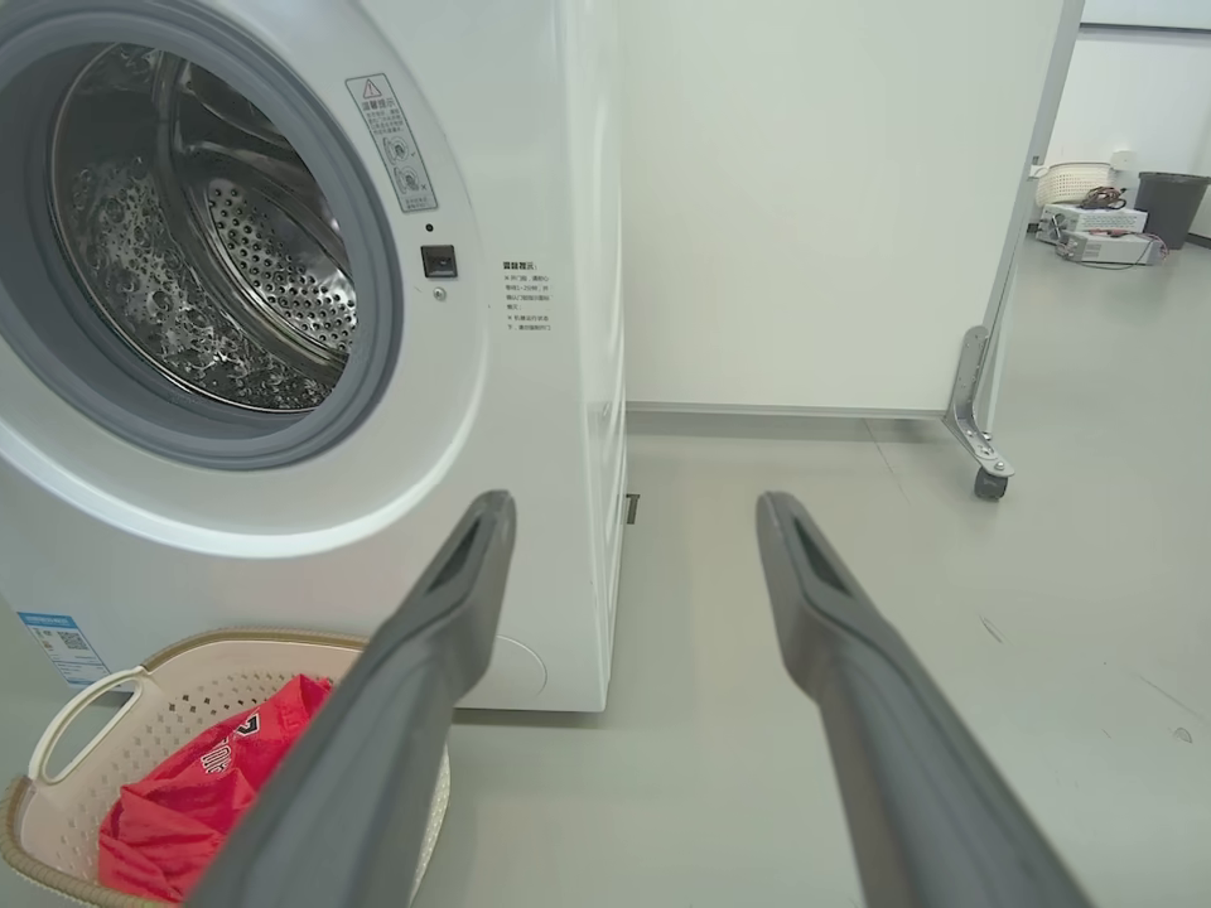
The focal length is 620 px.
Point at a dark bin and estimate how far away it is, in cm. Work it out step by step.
Location: (1172, 207)
Edge pixels: (1134, 203), (1195, 214)
Apparent span = sqrt((1195 - 1134)^2 + (214 - 203)^2) = 62 px
True span: about 24.3 cm
Distance = focal length * true span / apparent span = 620 * 24.3 / 62 = 243.0 cm
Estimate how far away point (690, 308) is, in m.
1.037
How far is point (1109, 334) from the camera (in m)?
1.623
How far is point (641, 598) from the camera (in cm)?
79.1
